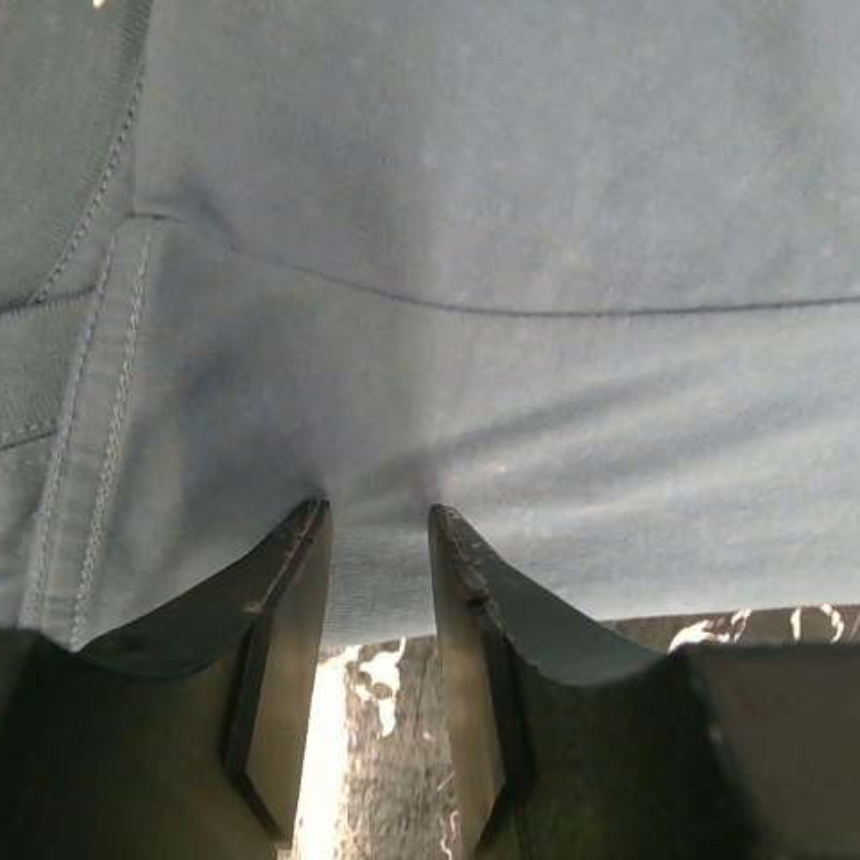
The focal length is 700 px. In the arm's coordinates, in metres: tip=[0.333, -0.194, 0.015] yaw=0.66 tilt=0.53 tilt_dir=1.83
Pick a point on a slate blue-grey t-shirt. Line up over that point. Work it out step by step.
Slate blue-grey t-shirt: at (581, 273)
Spot straight below the gripper: (369, 517)
Offset right in the picture ≈ 0.042 m
Offset up in the picture ≈ 0.052 m
Picture right, in the arm's axes = (cos(yaw), sin(yaw)) = (cos(0.66), sin(0.66)) = (0.790, 0.613)
Picture up, in the arm's axes = (-sin(yaw), cos(yaw)) = (-0.613, 0.790)
Move = offset right · picture right + offset up · picture up = 0.042 · (0.790, 0.613) + 0.052 · (-0.613, 0.790) = (0.001, 0.067) m
New position = tip + move = (0.333, -0.194) + (0.001, 0.067) = (0.334, -0.127) m
Length of the move = √(0.001² + 0.067²) = 0.067 m
Already lined up (within 0.02 m)? 0.067 ≥ 0.02, so no
